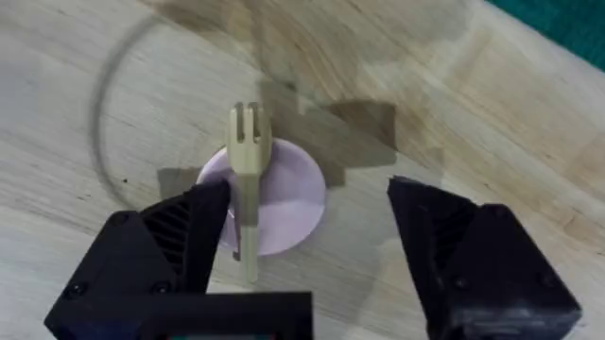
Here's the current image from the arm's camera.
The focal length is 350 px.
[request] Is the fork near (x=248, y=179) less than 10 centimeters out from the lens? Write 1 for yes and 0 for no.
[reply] 0
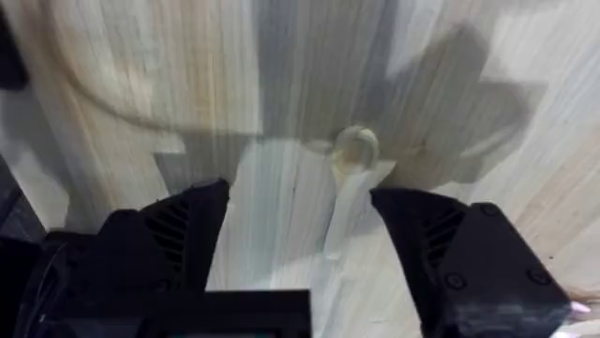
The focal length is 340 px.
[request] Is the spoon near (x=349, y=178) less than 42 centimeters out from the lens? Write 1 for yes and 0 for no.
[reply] 1
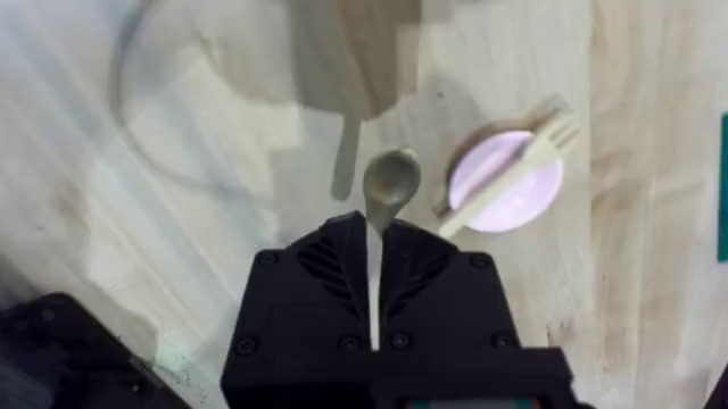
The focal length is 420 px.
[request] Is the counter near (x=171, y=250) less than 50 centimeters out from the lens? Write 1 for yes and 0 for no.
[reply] 1
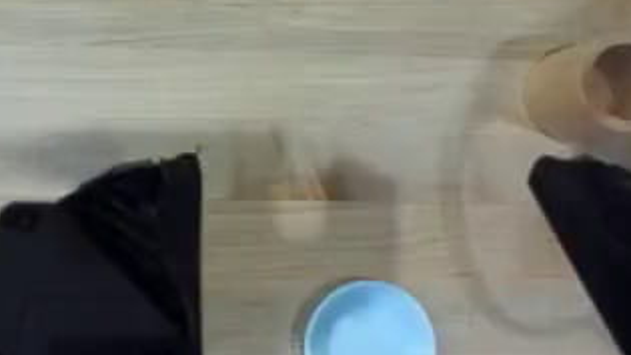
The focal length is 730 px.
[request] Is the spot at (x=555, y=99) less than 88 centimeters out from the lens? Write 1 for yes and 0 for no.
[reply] 1
